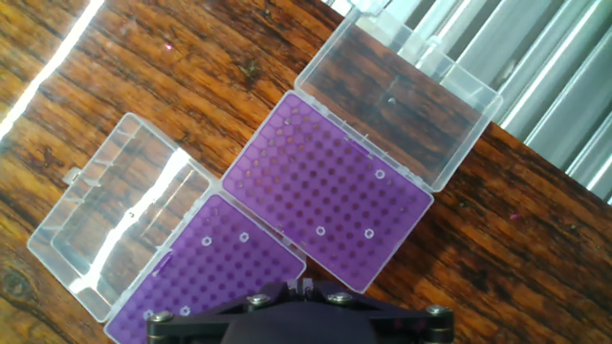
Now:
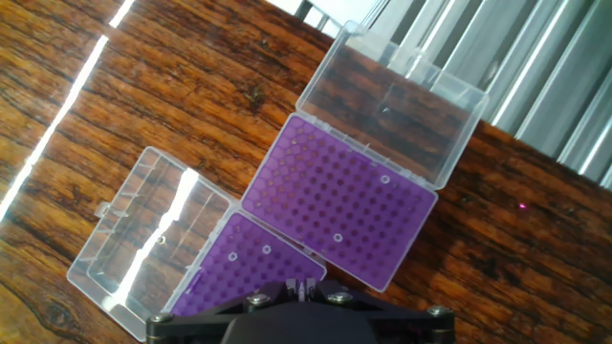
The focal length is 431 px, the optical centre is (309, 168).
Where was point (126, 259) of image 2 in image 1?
[94, 232]
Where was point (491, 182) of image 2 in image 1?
[491, 189]
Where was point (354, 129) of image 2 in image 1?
[353, 117]
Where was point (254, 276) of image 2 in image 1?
[228, 264]
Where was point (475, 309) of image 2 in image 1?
[459, 321]
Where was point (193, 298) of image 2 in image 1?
[160, 281]
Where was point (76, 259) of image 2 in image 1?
[40, 226]
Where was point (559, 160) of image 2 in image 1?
[568, 172]
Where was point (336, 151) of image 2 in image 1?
[331, 137]
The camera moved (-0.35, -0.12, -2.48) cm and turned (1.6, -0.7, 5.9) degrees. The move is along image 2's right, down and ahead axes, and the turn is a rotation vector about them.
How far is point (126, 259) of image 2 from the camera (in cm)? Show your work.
In image 1: (94, 232)
Lens distortion: small
Corrected for the turn = (94, 232) rotated by (-1.6, 0.7, -5.9) degrees = (108, 265)
Disparity in x = 108 - 126 = -18 px
Pixels from centre = 108 - 309 = -201 px
Depth = (focal length * move right - pixels from centre * move ahead) / disparity = (431 * (-0.35) - (-201) * (-2.48)) / (-18) = (-150.85 - 498.48) / (-18) = -649.33 / (-18) = 36.1 cm
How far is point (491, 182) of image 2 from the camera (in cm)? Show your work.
In image 1: (491, 189)
Lens distortion: small
Corrected for the turn = (491, 189) rotated by (-1.6, 0.7, -5.9) degrees = (499, 182)
Disparity in x = 499 - 491 = 8 px, too small to triangulate
Depth by eye ≈ 35.1 cm
